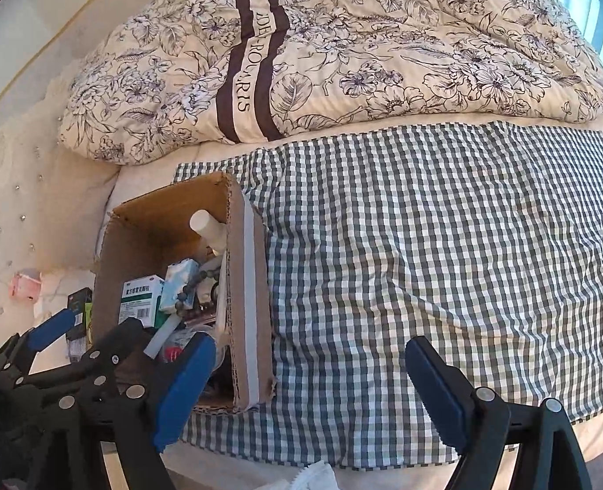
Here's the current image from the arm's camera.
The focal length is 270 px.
The camera depth at the spot at (x=390, y=121) is 45.3 centimetres.
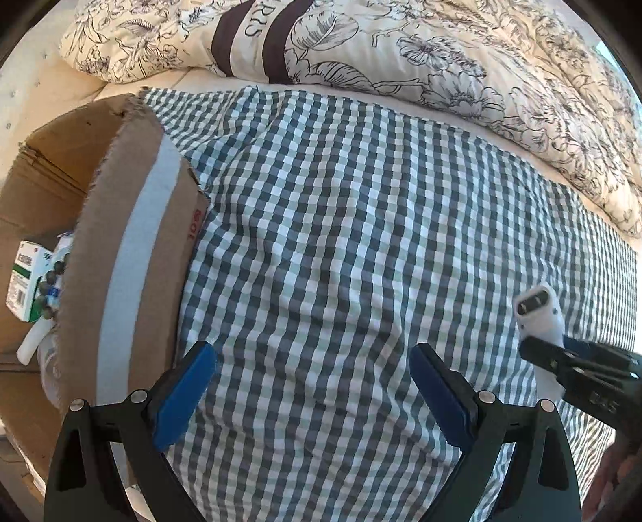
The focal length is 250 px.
The camera depth at the spot at (x=207, y=323) is 19.0 centimetres.
